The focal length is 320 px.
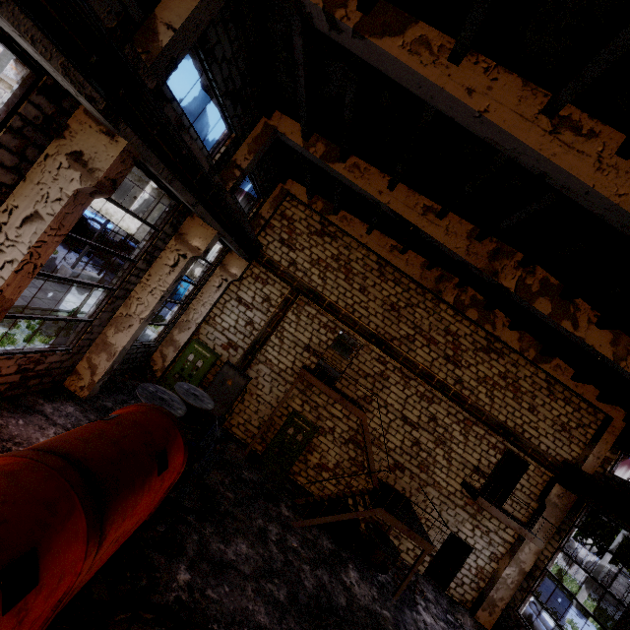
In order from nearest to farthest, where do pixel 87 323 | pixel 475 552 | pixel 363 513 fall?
pixel 87 323 → pixel 363 513 → pixel 475 552

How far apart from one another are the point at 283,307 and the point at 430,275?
21.7 feet

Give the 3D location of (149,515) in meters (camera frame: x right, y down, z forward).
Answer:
(-3.73, 4.51, 7.09)

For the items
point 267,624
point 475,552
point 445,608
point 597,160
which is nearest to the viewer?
point 597,160

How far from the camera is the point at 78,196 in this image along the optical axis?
5133 millimetres

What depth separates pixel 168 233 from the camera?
9.27 meters

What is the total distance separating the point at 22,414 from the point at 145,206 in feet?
168

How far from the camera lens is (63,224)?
5219 millimetres

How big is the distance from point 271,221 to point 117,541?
12.1 metres

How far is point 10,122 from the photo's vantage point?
4.46 m

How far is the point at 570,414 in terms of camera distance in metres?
13.7

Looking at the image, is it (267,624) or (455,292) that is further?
(455,292)

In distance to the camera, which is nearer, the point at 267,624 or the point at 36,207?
the point at 36,207

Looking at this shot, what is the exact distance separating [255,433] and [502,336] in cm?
1150

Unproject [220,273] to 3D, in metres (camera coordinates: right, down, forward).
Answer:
(-4.17, -1.84, 13.83)

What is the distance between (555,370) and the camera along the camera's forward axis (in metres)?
13.4

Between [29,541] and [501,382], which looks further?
[501,382]

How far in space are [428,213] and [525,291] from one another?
368cm

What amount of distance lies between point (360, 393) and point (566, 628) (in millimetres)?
21504

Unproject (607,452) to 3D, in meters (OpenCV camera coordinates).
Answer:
(12.26, 5.75, 13.19)

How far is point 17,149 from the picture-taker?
186 inches

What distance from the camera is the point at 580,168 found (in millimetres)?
4945

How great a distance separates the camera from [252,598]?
7.19 m
